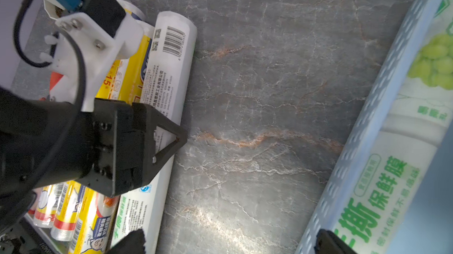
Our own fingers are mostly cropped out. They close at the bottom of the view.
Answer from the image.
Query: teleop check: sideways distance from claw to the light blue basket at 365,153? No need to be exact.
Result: 8 cm to the right.
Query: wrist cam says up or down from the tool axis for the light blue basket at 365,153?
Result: Up.
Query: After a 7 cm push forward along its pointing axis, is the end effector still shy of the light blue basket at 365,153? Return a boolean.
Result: False
